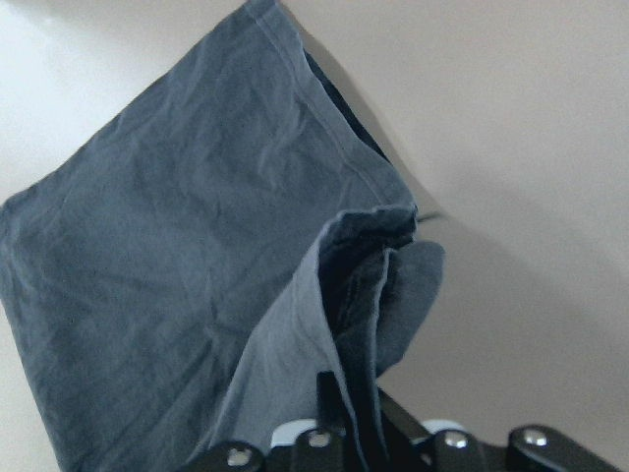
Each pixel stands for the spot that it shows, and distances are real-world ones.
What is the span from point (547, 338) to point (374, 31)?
23.9cm

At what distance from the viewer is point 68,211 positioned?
40.0 centimetres

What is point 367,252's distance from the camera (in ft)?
0.701

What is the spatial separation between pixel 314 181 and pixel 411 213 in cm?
10.5

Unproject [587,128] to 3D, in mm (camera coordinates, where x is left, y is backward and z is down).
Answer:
(-161, -269, -63)

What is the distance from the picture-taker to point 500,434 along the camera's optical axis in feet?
0.802

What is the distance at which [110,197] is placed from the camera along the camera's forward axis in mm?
380

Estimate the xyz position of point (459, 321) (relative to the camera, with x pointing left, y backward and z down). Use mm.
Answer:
(-84, -266, 51)

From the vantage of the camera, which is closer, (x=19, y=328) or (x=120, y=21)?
(x=19, y=328)

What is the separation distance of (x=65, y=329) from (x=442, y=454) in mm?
350

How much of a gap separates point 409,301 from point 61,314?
297mm

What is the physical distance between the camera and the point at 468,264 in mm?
272

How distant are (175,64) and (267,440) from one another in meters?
0.326

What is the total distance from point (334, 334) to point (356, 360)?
0.103 ft

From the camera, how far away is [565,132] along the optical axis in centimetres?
27.4

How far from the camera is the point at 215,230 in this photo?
32.6 cm

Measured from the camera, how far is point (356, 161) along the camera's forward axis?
0.308m

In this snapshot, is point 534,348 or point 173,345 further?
point 173,345

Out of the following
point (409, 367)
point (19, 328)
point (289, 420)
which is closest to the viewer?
point (289, 420)

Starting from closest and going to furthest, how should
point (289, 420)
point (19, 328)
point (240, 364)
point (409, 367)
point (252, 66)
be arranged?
point (289, 420), point (240, 364), point (409, 367), point (252, 66), point (19, 328)

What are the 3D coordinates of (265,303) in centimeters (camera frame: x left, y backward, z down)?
(3.2, -29.2, 4.4)

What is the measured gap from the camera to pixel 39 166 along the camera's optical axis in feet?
1.455
